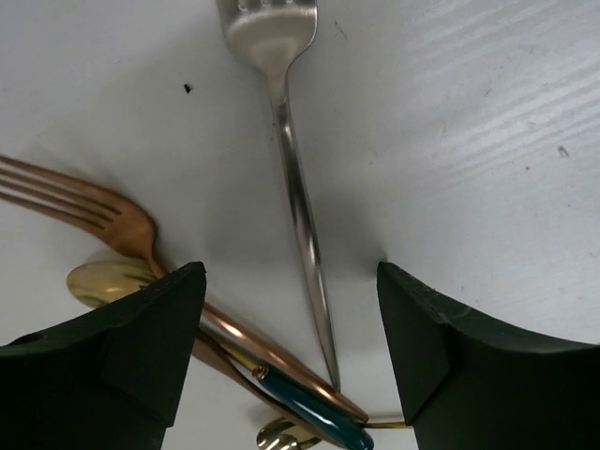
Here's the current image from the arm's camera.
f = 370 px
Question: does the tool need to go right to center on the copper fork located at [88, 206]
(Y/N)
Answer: N

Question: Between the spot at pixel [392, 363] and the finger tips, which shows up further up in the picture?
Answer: The finger tips.

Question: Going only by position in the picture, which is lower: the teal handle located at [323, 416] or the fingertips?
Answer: The teal handle located at [323, 416].

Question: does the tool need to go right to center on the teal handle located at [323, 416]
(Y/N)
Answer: Y

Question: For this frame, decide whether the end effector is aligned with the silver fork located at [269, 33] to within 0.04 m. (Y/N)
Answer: N

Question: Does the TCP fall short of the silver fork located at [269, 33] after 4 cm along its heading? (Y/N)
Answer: N

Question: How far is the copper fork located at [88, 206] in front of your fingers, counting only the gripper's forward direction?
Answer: Approx. 0.014 m.

